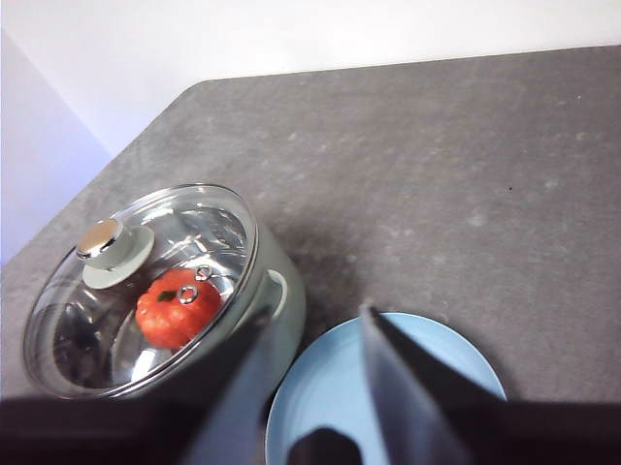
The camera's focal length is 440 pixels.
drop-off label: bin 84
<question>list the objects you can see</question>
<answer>lidded pot, pumpkin-like item, blue plate, gripper fingers</answer>
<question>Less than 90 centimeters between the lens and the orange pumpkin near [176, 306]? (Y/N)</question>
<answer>Y</answer>
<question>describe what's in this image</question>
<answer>A wrist camera view of a gray surface with a glass-lidded pot, a red-orange pumpkin-like item seen through the lid, and a light blue plate near the gripper.</answer>
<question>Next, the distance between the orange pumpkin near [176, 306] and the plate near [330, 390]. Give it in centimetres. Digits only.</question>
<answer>16.5</answer>
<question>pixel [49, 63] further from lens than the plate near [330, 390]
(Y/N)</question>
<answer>Y</answer>
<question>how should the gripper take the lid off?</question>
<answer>Grip the knob on top and lift straight up slowly, since the lid looks like glass.</answer>
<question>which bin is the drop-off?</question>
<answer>bin 84</answer>
